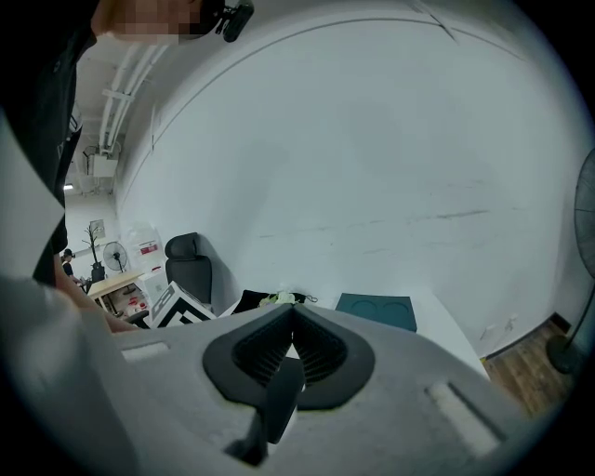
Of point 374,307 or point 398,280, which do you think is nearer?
point 374,307

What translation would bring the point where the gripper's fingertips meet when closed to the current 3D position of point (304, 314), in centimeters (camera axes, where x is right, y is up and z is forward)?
(1.4, -0.2, -2.1)

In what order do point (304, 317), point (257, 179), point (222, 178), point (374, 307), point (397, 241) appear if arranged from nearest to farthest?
point (304, 317) → point (374, 307) → point (397, 241) → point (257, 179) → point (222, 178)

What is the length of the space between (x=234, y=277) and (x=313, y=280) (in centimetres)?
45.6

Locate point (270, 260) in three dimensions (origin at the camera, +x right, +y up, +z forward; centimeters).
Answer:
(-11.2, -13.2, 64.1)

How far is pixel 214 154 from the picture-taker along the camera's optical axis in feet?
2.20

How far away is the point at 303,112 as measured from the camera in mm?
475

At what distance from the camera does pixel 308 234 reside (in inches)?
21.97

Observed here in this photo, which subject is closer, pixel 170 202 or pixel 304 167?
pixel 304 167

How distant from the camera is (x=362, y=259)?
0.50 metres

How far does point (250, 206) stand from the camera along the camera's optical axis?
0.63 meters

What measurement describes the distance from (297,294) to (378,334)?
0.60m

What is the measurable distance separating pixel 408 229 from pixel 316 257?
36.8 centimetres

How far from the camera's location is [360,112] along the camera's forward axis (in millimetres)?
403

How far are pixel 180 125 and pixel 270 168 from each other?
1010 mm

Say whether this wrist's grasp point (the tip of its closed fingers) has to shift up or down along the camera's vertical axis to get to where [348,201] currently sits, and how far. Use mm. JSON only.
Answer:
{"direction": "up", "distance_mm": 167}

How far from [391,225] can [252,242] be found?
59.5cm

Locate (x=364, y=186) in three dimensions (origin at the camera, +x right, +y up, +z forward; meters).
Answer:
(0.252, 0.164, 0.456)

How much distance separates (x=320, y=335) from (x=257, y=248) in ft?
2.00

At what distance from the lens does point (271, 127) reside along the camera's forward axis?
0.53 metres

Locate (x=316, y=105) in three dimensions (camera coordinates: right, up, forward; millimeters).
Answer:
(91, 515, 451)

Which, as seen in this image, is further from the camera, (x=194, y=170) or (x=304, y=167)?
(x=194, y=170)

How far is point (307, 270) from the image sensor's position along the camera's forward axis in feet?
1.92

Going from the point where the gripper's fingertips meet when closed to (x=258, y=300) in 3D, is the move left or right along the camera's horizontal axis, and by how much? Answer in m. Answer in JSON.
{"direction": "left", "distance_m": 0.160}

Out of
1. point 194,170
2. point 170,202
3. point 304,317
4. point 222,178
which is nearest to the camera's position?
point 304,317

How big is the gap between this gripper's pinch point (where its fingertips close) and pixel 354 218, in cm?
45.6

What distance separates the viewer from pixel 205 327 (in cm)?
6.1
